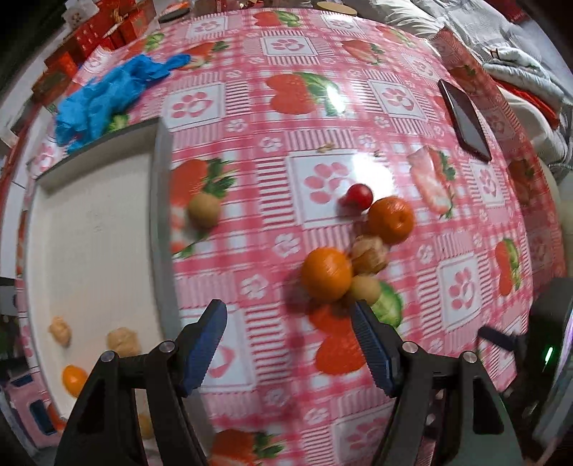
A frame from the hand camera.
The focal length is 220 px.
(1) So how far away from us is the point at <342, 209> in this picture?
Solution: Seen from the camera, the point at <342, 209> lies at a depth of 18.3 centimeters.
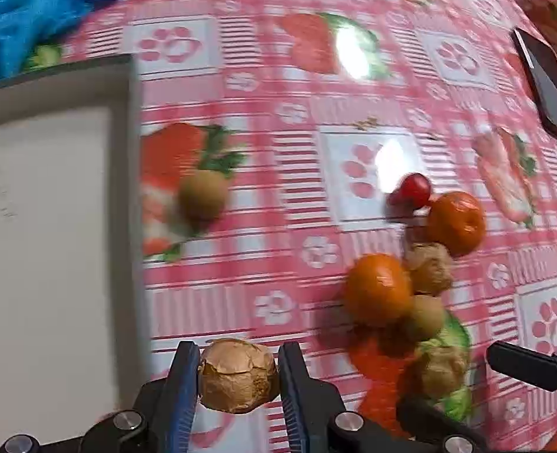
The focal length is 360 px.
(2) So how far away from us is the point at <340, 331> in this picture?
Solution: Seen from the camera, the point at <340, 331> lies at a depth of 19.0 centimeters.
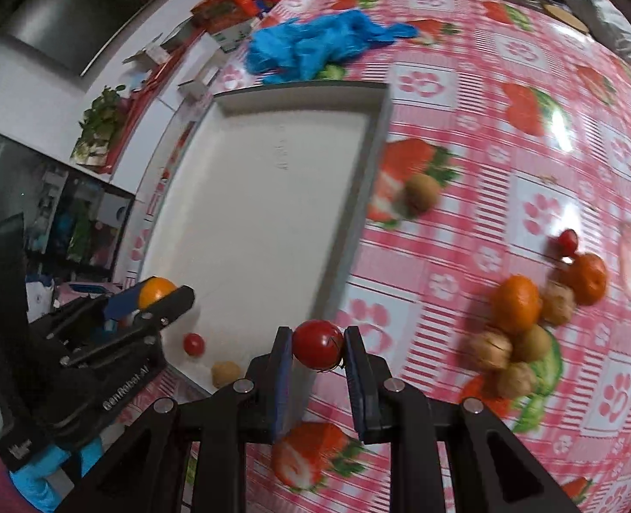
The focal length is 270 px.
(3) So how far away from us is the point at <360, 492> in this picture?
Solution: Seen from the camera, the point at <360, 492> lies at a depth of 15.3 centimeters.
